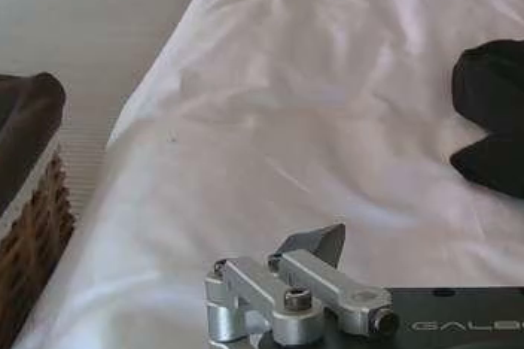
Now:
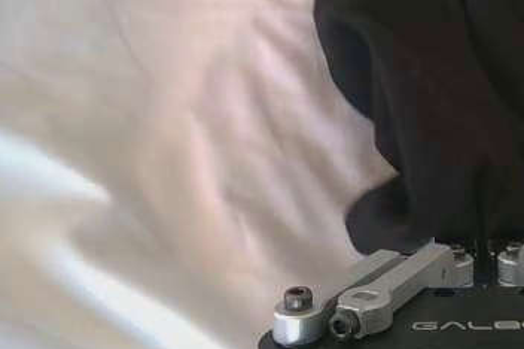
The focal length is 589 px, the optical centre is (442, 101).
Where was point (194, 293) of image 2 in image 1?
out of view
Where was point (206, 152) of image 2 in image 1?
out of view
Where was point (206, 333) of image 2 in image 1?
out of view
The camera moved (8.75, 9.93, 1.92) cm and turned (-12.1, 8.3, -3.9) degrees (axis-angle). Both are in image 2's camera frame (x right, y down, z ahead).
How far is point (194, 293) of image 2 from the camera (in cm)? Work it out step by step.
Same point in image 1: out of view, so can't triangulate
Depth by eye ≈ 20.1 cm
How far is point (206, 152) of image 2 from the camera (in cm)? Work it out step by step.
Same point in image 1: out of view, so can't triangulate
Depth by eye ≈ 25.8 cm
